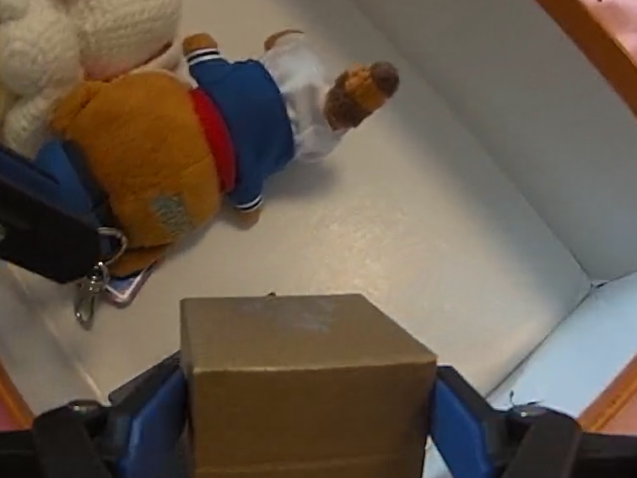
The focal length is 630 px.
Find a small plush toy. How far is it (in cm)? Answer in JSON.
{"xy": [165, 146], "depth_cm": 22.0}
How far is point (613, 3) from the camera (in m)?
0.304
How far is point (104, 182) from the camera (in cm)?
21.6
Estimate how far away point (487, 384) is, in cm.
26.6
